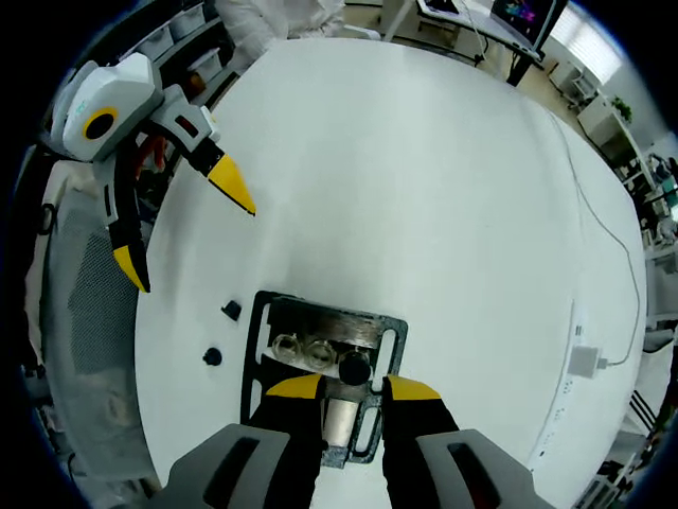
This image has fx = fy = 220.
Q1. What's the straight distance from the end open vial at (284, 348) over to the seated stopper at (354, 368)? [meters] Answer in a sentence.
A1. Between the end open vial at (284, 348) and the seated stopper at (354, 368), the distance is 0.05 m.

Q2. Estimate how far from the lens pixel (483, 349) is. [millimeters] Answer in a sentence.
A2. Relative to the camera, pixel (483, 349) sits at a depth of 185 mm.

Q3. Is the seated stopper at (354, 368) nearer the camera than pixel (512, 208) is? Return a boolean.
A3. true

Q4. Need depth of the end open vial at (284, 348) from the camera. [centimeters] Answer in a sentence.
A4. The end open vial at (284, 348) sits 14 cm from the camera.

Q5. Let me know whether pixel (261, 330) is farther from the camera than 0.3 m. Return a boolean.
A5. false

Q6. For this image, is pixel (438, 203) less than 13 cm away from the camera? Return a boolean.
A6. false

